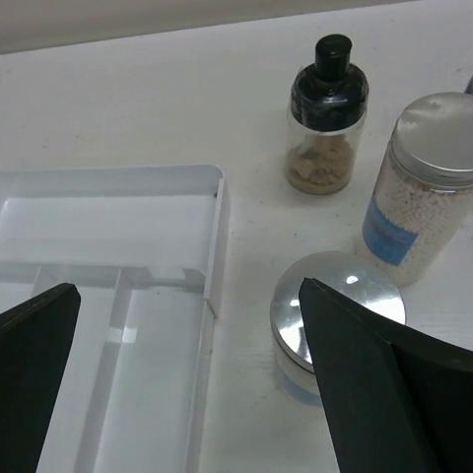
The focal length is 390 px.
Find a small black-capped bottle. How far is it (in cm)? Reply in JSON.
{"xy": [329, 91], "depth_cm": 28.8}
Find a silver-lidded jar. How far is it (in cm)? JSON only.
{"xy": [451, 142], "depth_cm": 20.2}
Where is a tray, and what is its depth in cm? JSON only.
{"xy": [136, 236], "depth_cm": 39.0}
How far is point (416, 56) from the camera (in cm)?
44.5
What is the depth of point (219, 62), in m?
0.505
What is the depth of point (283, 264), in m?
0.347
